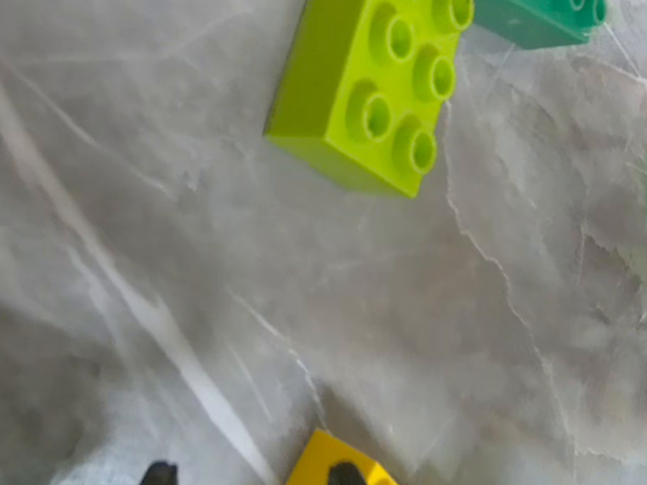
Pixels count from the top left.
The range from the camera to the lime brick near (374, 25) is 11.3 centimetres.
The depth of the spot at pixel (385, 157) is 12.2 centimetres.
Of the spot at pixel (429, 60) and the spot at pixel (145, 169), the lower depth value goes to the spot at pixel (145, 169).
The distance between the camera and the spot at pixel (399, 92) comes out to 12.2 centimetres.
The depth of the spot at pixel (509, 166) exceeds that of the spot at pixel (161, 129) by 9.4 centimetres.
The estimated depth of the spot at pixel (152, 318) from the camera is 10.8 centimetres.
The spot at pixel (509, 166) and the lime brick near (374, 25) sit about 10.0 centimetres from each other.
